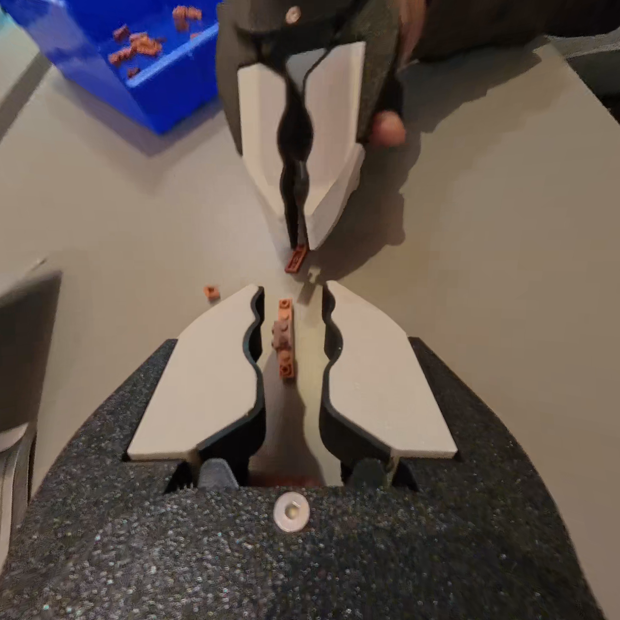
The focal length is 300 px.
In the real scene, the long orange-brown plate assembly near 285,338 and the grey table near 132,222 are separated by 6.9 in, point to point.
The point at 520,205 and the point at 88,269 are 12.0 in apart.
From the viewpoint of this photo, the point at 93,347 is 7.4 in away.
